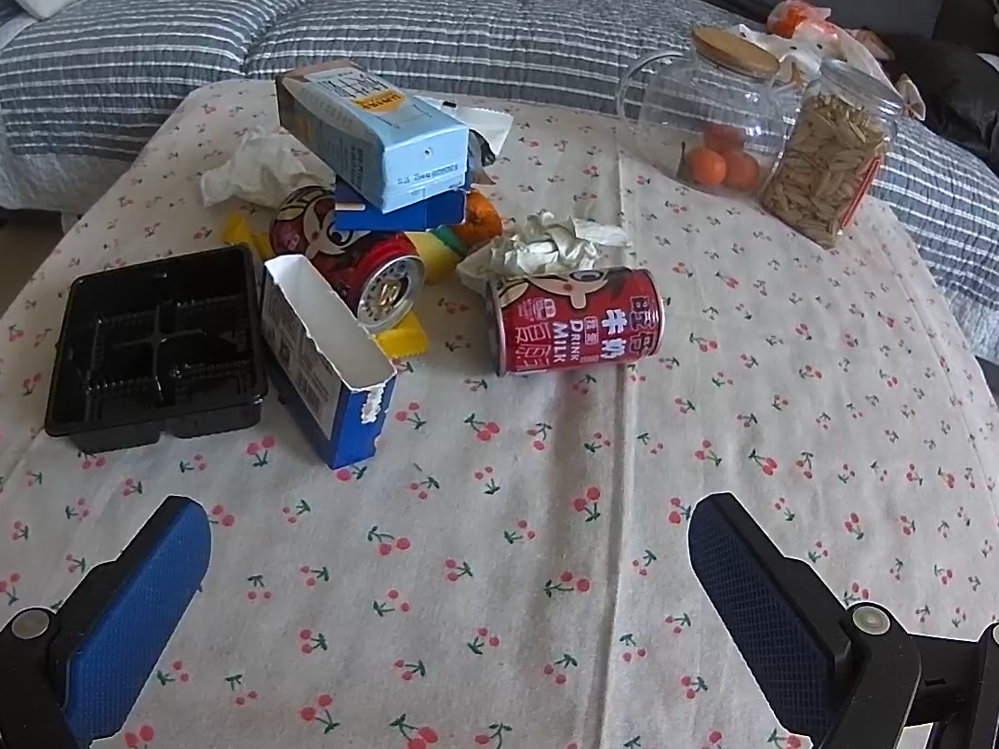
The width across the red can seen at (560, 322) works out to 47 mm.
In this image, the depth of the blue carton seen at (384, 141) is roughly 238 mm.
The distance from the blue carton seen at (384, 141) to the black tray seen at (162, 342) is 153 mm.
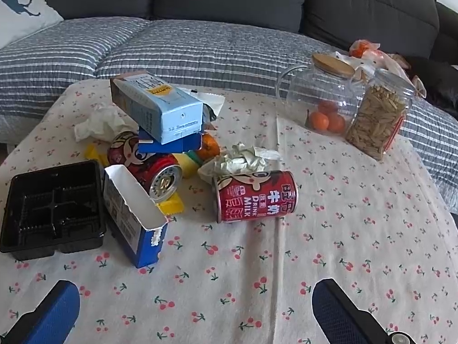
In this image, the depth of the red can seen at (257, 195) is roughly 277 mm.
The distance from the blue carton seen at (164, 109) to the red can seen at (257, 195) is 124 mm.
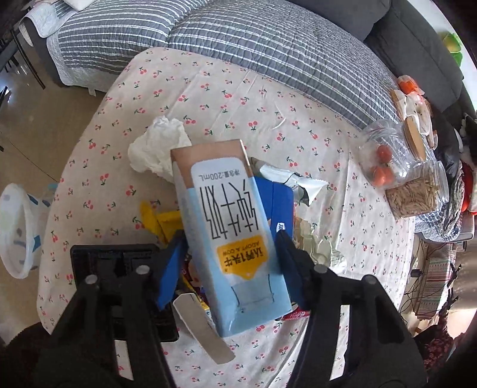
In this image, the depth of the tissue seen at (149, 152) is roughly 200 mm.
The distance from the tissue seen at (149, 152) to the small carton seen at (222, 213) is 145 mm.
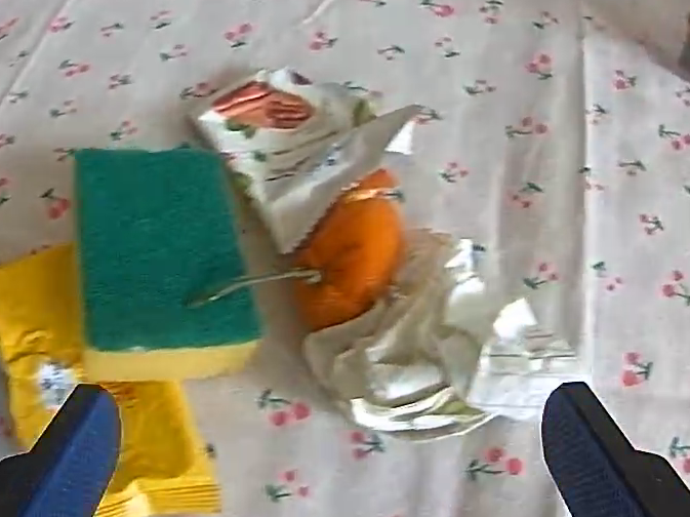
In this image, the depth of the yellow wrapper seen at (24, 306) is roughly 230 mm.
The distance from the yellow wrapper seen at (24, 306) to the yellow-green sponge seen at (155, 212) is 70 mm.
